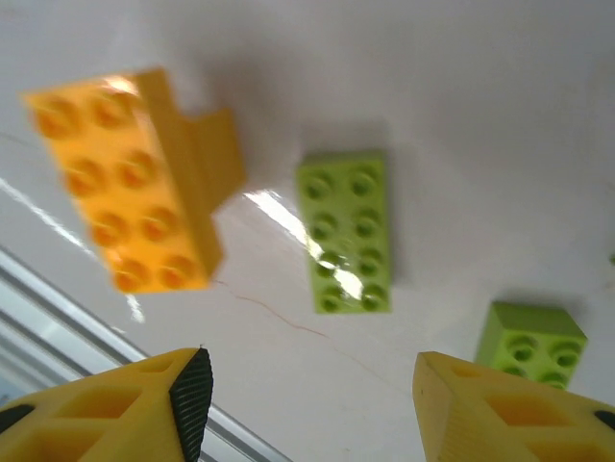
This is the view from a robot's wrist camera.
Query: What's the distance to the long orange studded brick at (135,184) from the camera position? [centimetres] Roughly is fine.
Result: approximately 10 cm
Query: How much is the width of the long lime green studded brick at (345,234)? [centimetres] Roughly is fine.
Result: approximately 3 cm
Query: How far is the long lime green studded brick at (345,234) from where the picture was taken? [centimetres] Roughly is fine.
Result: approximately 14 cm
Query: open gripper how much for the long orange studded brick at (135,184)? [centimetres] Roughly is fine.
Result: approximately 4 cm
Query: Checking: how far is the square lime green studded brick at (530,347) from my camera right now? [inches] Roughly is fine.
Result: approximately 6 in
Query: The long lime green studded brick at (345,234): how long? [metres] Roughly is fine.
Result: approximately 0.06 m
